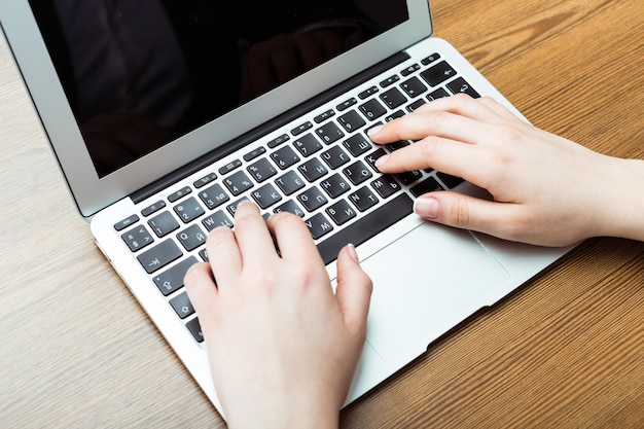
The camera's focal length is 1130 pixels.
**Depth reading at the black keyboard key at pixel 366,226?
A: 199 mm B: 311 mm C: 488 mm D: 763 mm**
D

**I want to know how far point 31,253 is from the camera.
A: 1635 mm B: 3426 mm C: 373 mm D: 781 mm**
D

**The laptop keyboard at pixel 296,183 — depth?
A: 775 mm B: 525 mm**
A

